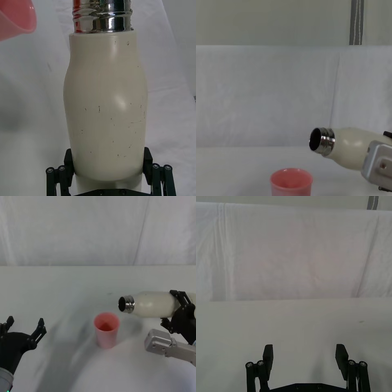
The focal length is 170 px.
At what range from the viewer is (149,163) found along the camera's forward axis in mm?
150

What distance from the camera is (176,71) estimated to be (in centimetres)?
51.1

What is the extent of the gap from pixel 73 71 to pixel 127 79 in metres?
0.036

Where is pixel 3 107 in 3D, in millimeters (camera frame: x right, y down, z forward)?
(-111, 11, 200)

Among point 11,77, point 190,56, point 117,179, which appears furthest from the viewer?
point 190,56

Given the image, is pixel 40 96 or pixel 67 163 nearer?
pixel 67 163

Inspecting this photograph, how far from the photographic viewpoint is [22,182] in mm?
190

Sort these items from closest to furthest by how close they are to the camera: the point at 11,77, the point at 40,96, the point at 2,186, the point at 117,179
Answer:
the point at 117,179
the point at 2,186
the point at 11,77
the point at 40,96

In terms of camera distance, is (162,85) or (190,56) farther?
(190,56)

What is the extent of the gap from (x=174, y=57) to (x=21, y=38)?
42.8 centimetres

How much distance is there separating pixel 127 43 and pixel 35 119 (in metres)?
0.193

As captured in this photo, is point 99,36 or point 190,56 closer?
point 99,36

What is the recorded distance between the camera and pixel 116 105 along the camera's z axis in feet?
0.361

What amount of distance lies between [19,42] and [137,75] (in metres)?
0.238

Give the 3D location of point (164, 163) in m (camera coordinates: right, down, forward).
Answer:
(0.217, 0.214, 0.543)

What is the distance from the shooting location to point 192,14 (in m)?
0.676

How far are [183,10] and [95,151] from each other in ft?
2.516

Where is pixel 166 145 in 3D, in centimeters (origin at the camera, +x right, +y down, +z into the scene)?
(22.3, 15.3, 53.7)

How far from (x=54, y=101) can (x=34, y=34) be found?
0.139 m

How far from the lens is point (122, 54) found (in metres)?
0.106

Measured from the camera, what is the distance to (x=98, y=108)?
0.365 feet

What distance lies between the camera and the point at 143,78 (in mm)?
120

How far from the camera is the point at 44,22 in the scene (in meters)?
0.405
